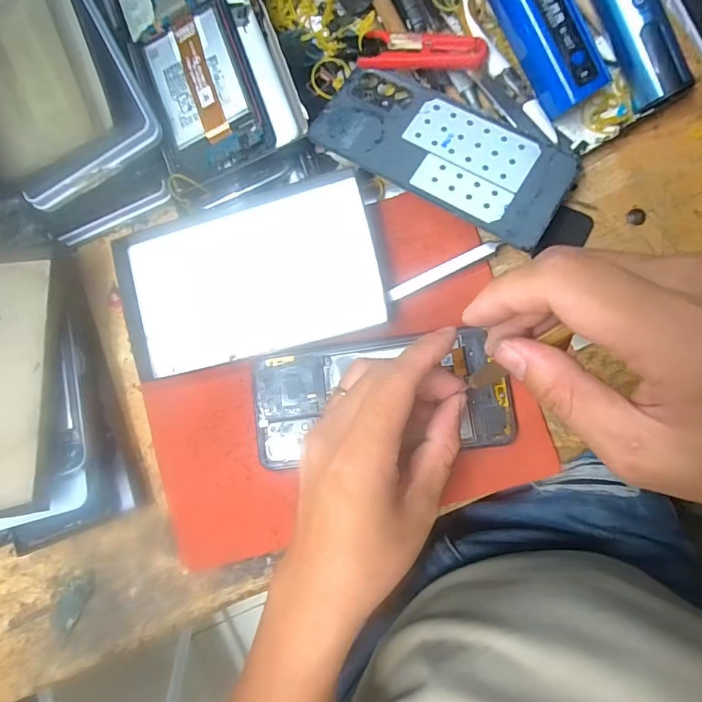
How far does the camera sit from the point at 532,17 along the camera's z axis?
10.95 inches

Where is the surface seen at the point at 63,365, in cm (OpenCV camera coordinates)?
(-18.8, 0.9, 31.2)

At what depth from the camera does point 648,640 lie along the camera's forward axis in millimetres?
262

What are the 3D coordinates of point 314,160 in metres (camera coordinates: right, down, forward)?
(-0.025, -0.132, 0.330)

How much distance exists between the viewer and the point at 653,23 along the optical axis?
0.273 m

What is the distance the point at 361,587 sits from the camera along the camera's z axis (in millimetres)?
229

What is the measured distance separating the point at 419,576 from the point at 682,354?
1.164 feet

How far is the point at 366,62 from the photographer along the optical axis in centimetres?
31.4

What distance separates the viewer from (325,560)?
0.760 feet

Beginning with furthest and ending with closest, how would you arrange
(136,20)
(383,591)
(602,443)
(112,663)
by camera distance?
(112,663)
(136,20)
(383,591)
(602,443)

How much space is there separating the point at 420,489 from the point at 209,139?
25.8 cm

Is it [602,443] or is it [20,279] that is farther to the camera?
[20,279]

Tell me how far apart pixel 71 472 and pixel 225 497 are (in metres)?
0.096

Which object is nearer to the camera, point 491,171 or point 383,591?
point 383,591

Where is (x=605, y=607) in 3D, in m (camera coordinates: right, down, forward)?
(0.158, 0.159, 0.296)

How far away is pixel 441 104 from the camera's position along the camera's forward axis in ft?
1.010

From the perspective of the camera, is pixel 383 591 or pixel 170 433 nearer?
pixel 383 591

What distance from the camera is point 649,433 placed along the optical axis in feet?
0.542

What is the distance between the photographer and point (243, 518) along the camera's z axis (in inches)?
12.51

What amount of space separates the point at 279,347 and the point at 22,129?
0.692 feet

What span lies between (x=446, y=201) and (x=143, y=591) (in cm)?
32.8

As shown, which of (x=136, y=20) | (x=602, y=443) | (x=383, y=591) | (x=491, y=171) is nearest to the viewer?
(x=602, y=443)

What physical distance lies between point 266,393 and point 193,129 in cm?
18.3
